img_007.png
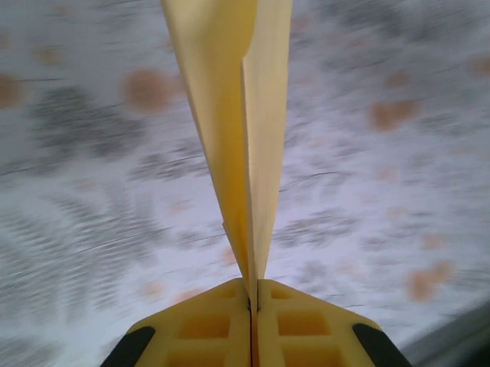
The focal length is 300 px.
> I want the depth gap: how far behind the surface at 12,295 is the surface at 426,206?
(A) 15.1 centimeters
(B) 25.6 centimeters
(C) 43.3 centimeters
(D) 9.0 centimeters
(A) 15.1 centimeters
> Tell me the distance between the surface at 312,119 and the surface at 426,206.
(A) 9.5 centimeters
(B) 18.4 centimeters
(B) 18.4 centimeters
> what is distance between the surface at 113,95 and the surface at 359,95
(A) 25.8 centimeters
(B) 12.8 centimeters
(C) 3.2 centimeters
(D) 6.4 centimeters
(A) 25.8 centimeters
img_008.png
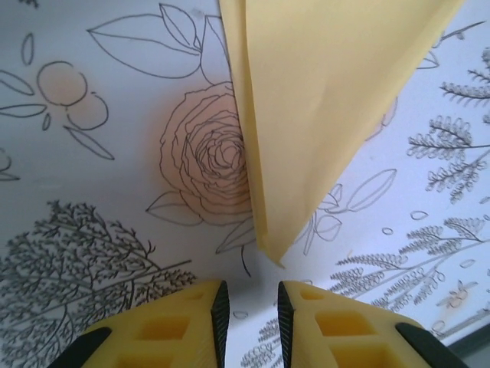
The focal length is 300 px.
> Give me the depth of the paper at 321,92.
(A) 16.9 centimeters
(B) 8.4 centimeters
(B) 8.4 centimeters
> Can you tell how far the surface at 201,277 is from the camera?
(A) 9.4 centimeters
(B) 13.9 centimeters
(A) 9.4 centimeters
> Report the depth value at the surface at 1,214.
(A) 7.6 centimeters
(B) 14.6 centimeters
(A) 7.6 centimeters
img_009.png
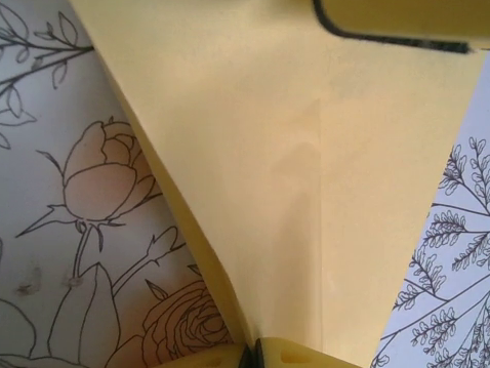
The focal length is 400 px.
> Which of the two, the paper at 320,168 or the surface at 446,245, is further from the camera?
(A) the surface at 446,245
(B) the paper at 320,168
(A) the surface at 446,245
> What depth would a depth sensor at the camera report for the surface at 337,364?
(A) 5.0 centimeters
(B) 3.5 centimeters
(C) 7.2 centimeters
(C) 7.2 centimeters
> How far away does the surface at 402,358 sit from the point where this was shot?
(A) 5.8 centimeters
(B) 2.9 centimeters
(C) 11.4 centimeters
(C) 11.4 centimeters
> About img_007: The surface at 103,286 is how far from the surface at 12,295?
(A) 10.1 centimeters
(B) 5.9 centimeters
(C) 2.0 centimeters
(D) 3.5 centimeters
(B) 5.9 centimeters
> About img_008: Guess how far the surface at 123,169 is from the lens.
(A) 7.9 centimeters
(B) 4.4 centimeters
(A) 7.9 centimeters
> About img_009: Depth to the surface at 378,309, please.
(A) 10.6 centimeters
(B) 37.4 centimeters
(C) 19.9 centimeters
(A) 10.6 centimeters
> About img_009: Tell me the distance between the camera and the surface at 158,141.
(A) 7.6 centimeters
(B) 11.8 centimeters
(A) 7.6 centimeters
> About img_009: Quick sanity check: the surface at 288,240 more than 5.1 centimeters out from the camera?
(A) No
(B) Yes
(B) Yes
